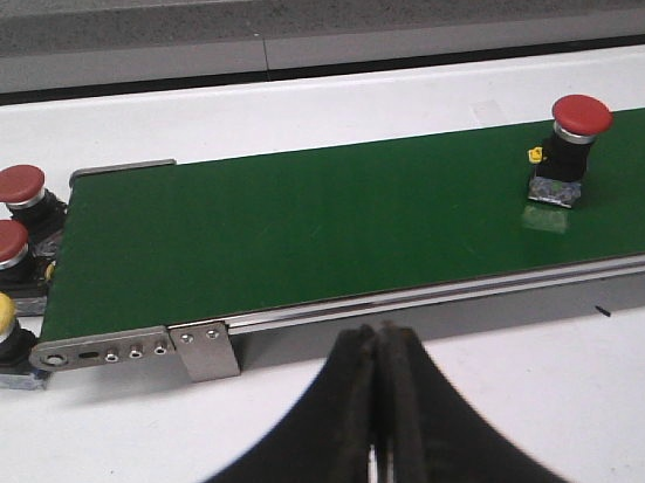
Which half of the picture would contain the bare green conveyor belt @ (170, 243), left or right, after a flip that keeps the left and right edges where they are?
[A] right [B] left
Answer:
B
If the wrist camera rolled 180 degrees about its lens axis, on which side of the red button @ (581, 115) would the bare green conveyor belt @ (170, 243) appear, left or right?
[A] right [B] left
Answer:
A
